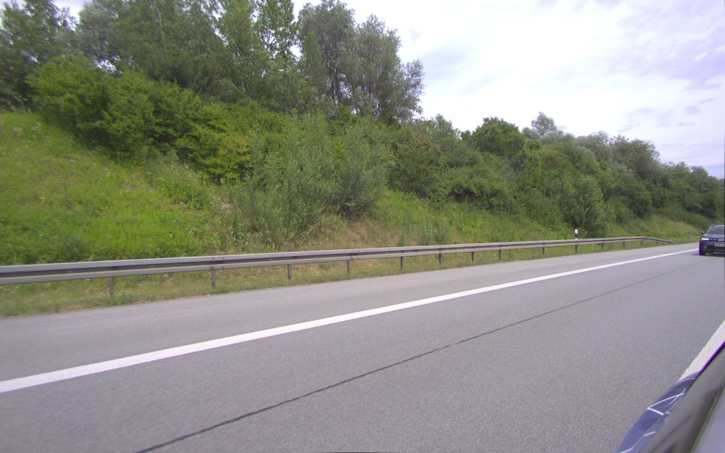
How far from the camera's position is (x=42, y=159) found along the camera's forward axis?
13.3 metres

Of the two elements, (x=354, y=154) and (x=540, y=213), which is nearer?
(x=354, y=154)

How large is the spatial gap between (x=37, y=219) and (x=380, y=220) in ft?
44.7

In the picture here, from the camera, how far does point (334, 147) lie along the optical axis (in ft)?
66.3

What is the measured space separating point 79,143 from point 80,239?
6976 millimetres

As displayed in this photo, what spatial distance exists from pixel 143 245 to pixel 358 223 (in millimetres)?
8518

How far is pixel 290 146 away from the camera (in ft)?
52.3

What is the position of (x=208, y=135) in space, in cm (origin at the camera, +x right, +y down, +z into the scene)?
(-671, -375, 1684)

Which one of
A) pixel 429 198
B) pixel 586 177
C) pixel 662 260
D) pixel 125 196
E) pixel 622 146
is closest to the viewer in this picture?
pixel 125 196

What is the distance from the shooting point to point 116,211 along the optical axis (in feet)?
40.4

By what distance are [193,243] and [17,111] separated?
1317 cm

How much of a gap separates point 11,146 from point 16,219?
496cm

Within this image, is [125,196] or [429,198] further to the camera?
[429,198]

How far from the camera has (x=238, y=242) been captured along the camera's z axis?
13.2 meters

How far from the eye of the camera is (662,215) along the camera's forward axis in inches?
2150

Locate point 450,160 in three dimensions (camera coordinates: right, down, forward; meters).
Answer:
(6.91, -4.43, 27.82)

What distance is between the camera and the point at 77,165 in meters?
13.5

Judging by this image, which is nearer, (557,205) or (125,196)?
(125,196)

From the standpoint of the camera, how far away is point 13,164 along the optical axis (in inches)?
487

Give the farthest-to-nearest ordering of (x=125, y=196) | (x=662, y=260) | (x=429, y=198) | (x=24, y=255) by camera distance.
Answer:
(x=429, y=198) → (x=662, y=260) → (x=125, y=196) → (x=24, y=255)

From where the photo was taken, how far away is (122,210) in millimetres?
12514

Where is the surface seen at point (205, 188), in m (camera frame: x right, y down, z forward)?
(-6.32, -1.33, 15.58)

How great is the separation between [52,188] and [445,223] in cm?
1662
